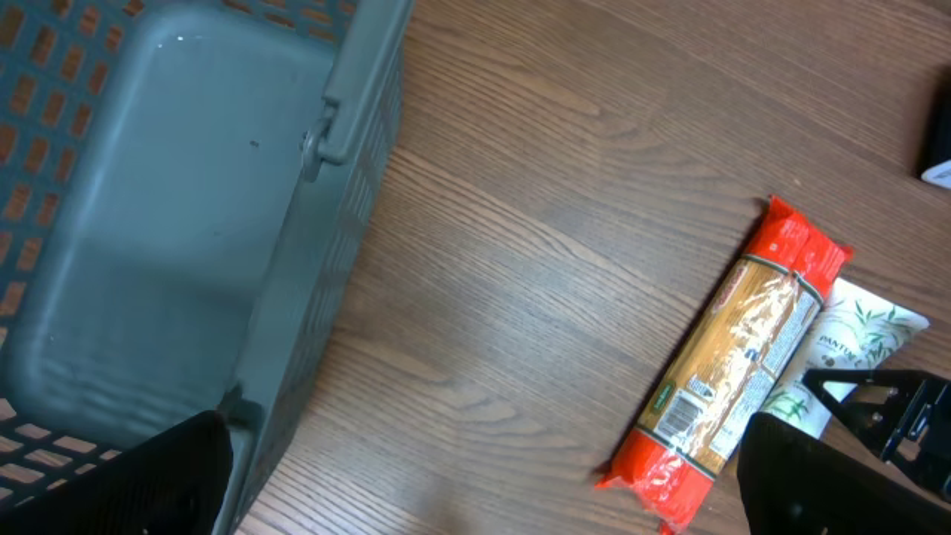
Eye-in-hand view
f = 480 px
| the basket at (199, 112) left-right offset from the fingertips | Left: 0.24 m |
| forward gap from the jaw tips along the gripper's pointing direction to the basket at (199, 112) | 0.36 m |
